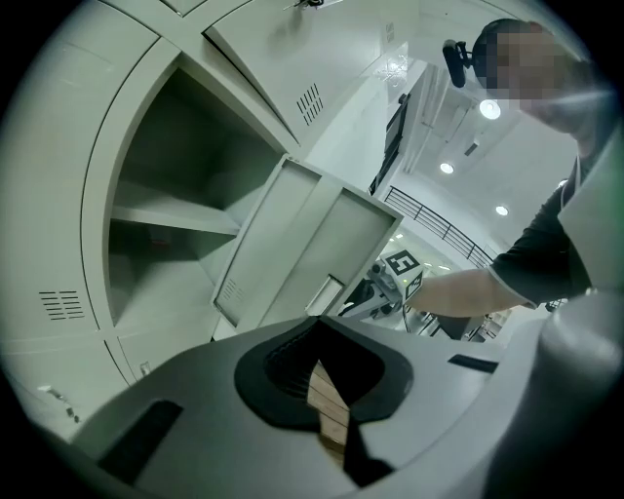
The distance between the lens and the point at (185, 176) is 38.0 cm.
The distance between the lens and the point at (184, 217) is 23.0 cm.
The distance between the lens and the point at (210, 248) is 42.4 cm.
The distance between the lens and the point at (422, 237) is 531.5 cm.
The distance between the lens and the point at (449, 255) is 488.1 cm.
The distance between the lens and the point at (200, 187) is 43.0 cm.
